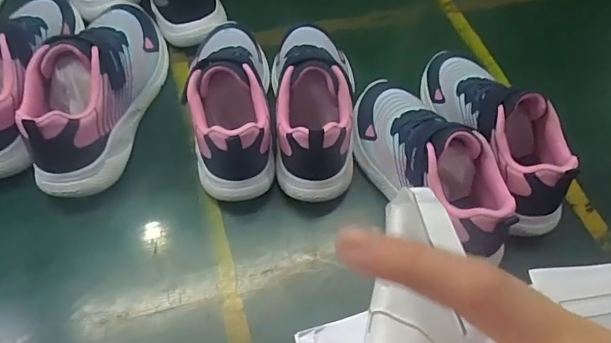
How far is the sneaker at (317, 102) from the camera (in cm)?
51.0
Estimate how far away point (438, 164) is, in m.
0.423
